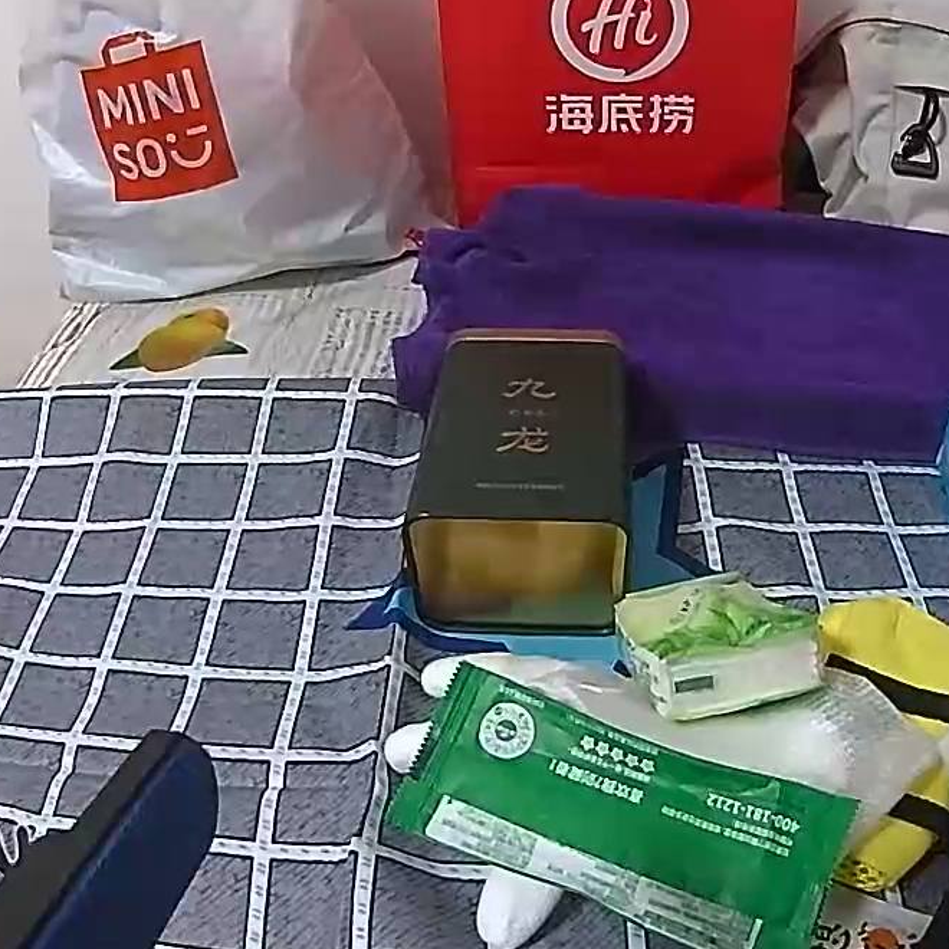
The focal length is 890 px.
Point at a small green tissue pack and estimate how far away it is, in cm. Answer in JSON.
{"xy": [719, 647], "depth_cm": 25.8}
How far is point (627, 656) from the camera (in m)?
0.291
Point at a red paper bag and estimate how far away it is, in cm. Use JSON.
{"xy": [619, 22], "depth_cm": 49.5}
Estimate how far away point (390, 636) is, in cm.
32.4
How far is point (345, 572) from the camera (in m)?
0.354
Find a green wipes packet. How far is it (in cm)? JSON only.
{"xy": [619, 805], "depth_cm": 23.6}
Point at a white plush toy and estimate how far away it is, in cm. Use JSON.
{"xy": [518, 906], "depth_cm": 23.6}
